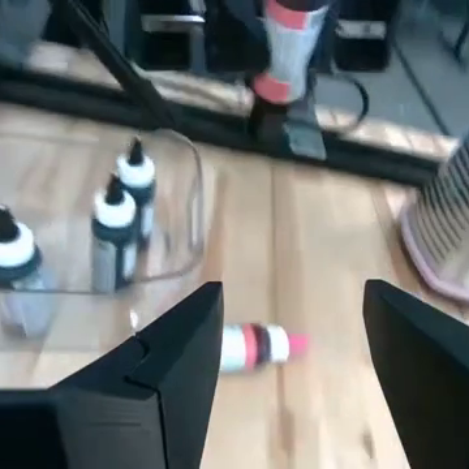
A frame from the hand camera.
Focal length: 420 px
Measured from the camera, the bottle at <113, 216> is 31 cm away.
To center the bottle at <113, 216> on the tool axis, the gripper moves 12 cm left and 4 cm down.
